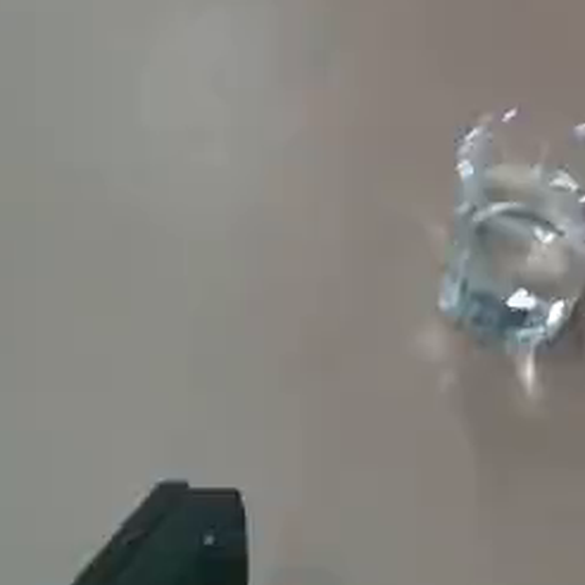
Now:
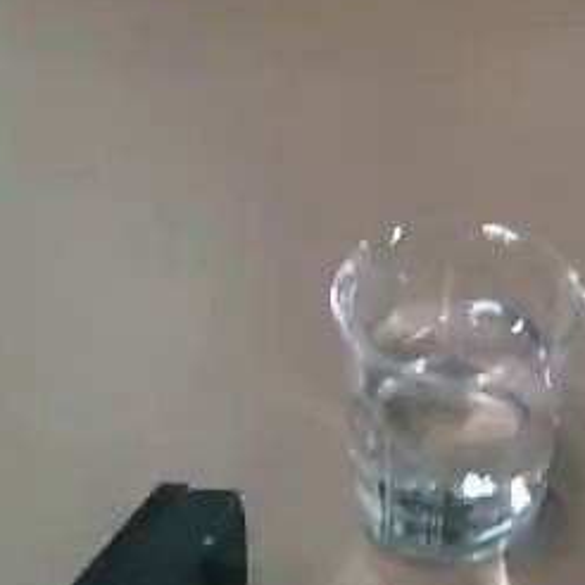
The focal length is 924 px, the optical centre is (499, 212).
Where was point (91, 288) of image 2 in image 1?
[264, 83]
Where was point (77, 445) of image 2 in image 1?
[252, 205]
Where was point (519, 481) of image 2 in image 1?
[557, 305]
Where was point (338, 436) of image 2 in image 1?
[434, 240]
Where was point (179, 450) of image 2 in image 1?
[322, 225]
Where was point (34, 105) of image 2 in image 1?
out of view
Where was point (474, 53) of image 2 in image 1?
out of view
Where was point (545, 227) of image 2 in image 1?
out of view
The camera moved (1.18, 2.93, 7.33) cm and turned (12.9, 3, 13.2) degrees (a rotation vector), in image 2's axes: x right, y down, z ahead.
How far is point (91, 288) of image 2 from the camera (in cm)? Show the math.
Same point in image 1: (264, 83)
Lens distortion: small
Corrected for the turn = (264, 83) rotated by (-12.9, -3, -13.2) degrees = (212, 354)
Disparity in x = 212 - 91 = 121 px
Pixels from centre = 212 - 499 = -287 px
Depth = (focal length × move right - pixels from centre × move ahead) / disparity = (924 × 1.18 - (-287) × 7.33) / 121 = (1090.32 - (-2103.71)) / 121 = 3194.03 / 121 = 26.4 cm
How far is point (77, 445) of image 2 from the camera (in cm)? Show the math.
Same point in image 1: (252, 205)
Lens distortion: small
Corrected for the turn = (252, 205) rotated by (-12.9, -3, -13.2) degrees = (221, 482)
Disparity in x = 221 - 77 = 144 px
Pixels from centre = 221 - 499 = -278 px
Depth = (focal length × move right - pixels from centre × move ahead) / disparity = (924 × 1.18 - (-278) × 7.33) / 144 = (1090.32 - (-2037.74)) / 144 = 3128.06 / 144 = 21.7 cm
